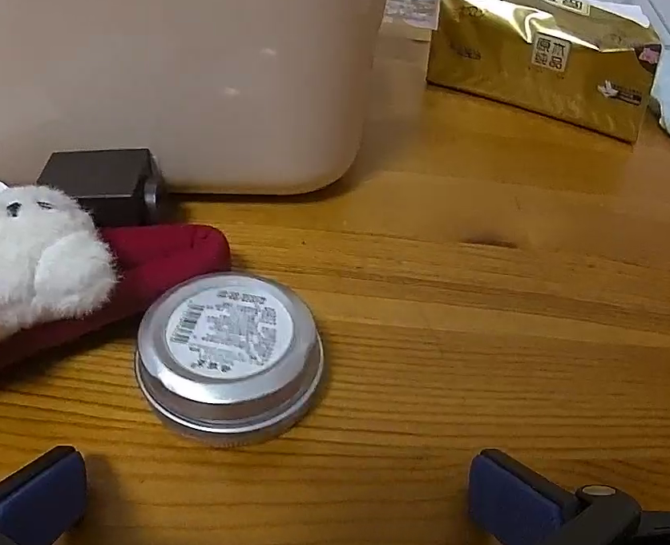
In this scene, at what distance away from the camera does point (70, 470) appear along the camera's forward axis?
114 millimetres

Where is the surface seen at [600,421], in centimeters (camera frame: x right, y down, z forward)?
(8.6, 4.6, 17.5)

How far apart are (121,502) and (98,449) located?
19mm

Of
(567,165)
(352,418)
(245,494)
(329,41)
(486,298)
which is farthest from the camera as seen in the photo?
(567,165)

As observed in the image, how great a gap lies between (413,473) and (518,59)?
25.3 cm

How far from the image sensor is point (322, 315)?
0.657 feet

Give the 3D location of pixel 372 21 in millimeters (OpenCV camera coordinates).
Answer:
(14, -90, 202)

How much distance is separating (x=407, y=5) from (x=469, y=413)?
427 mm

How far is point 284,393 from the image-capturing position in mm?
154

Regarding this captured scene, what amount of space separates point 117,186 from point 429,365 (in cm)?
12.0

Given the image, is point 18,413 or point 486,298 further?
point 486,298

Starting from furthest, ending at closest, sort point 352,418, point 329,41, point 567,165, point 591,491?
point 567,165 → point 329,41 → point 352,418 → point 591,491

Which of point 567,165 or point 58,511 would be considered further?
point 567,165

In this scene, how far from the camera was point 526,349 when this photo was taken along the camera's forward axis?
0.196 m

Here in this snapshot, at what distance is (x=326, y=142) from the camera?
0.225 m

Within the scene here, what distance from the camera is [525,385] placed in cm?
18.4

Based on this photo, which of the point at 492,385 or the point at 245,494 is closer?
the point at 245,494

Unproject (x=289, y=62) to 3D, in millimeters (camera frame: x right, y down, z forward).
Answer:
(-14, -71, 195)

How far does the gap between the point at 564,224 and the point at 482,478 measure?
160 millimetres

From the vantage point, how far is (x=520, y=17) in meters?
0.305

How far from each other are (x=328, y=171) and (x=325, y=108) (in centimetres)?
3.1

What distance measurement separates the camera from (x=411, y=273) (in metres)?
0.219

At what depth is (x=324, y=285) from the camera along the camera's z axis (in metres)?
0.212
